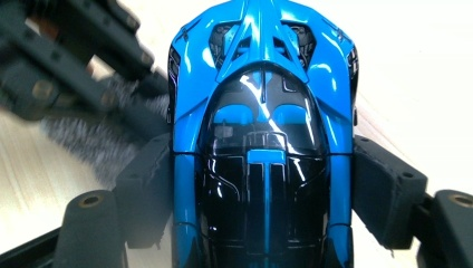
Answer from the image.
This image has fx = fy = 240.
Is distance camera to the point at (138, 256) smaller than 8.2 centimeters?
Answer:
No
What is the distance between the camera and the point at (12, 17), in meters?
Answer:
0.084 meters
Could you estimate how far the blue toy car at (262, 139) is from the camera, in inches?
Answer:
2.8 inches
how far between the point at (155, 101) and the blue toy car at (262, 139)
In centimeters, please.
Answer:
7.1 centimeters
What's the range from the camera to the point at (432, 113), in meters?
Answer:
0.211 meters
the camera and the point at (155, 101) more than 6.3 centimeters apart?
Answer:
Yes
